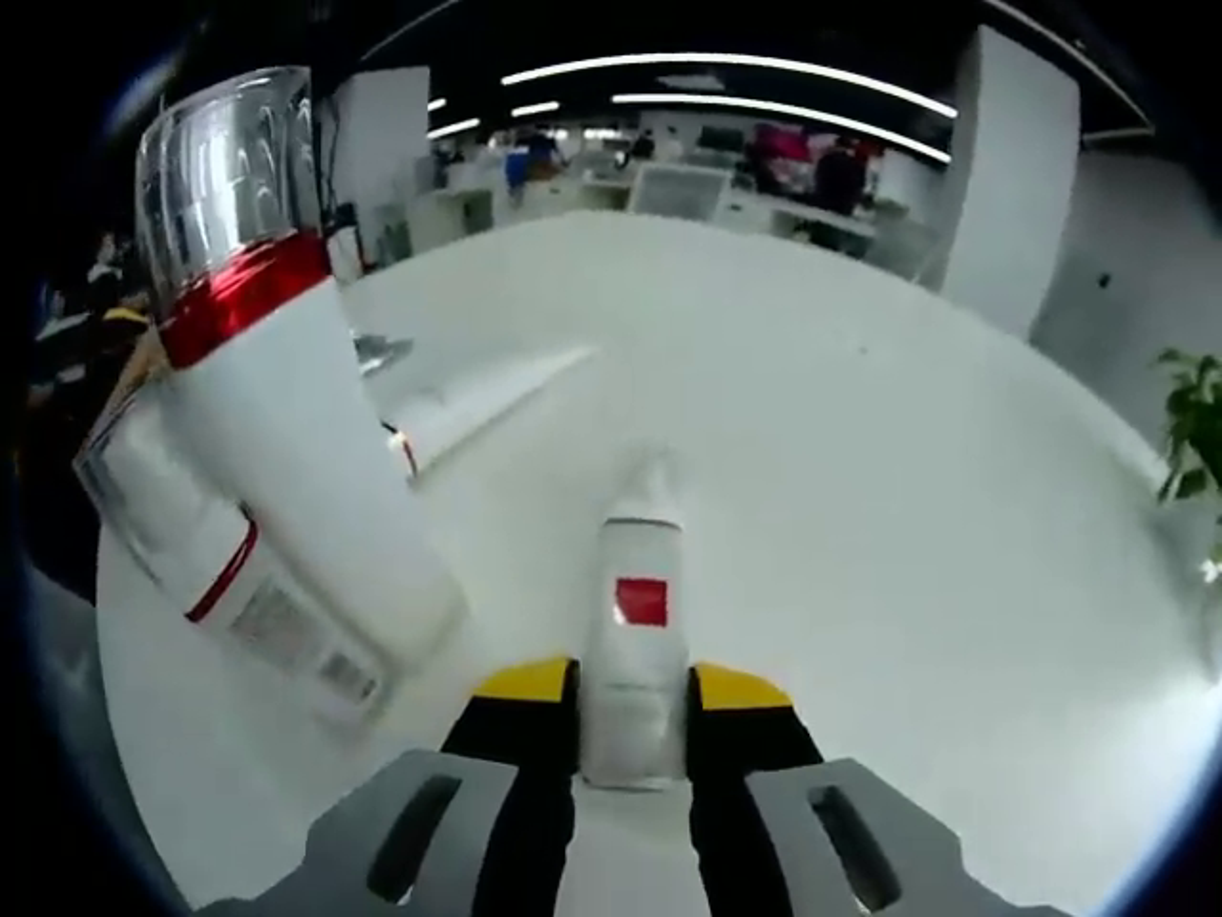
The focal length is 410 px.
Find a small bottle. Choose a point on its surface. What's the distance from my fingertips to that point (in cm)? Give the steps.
Where the fingertips would meet: pixel (670, 643), depth ≈ 12.8 cm
Small bottle: pixel (634, 663), depth ≈ 9.6 cm
Ahead = object depth - fingertip depth = 9.6 - 12.8 = -3.2 cm
Right of the fingertips ≈ -1.2 cm
Down from the fingertips ≈ -0.8 cm
Straight-line distance = √(ahead² + right² + down²) = √((-3.2)² + (-1.2)² + (-0.8)²) = 3.5 cm
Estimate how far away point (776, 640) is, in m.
0.131
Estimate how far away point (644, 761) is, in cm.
7.6
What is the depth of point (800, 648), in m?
0.129
